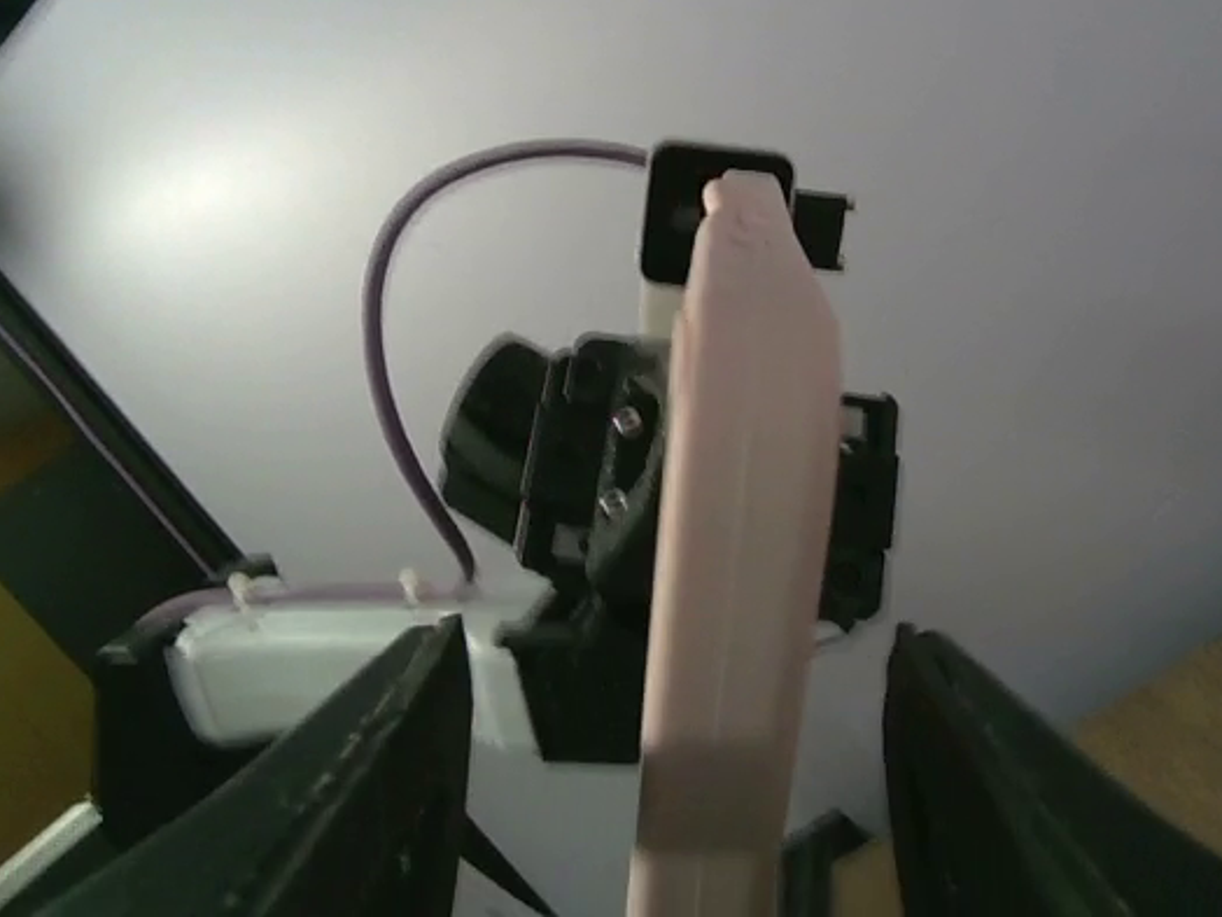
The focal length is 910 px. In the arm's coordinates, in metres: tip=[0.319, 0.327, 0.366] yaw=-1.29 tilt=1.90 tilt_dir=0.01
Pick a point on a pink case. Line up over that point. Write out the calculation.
Pink case: at (756, 344)
Spot straight below the gripper: (748, 757)
Offset right in the picture ≈ 0.026 m
Offset up in the picture ≈ -0.017 m (measured parallel to the ground, though from here the point appears above the landing spot)
Picture right, in the arm's axes = (cos(yaw), sin(yaw)) = (cos(-1.29), sin(-1.29)) = (0.277, -0.961)
Picture up, in the arm's axes = (-sin(yaw), cos(yaw)) = (0.961, 0.277)
Move = offset right × picture right + offset up × picture up = 0.026 × (0.277, -0.961) + (-0.017) × (0.961, 0.277) = (-0.009, -0.030) m
New position = tip + move = (0.319, 0.327) + (-0.009, -0.030) = (0.310, 0.297) m
Length of the move = √((-0.009)² + (-0.030)²) = 0.031 m
Lined up before moving (within 0.02 m)? 0.031 ≥ 0.02, so no
